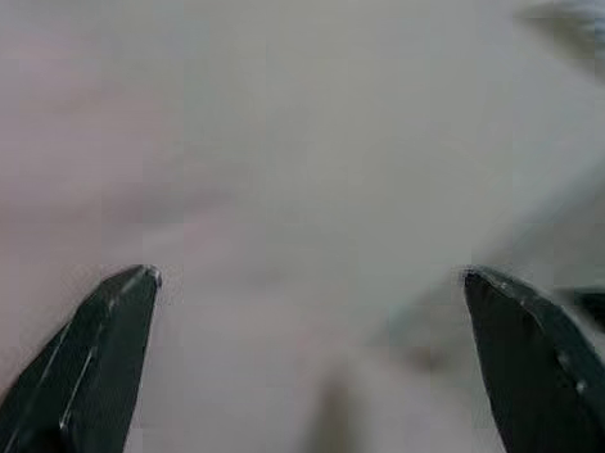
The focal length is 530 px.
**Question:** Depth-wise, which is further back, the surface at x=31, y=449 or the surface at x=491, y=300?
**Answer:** Looks like the surface at x=491, y=300.

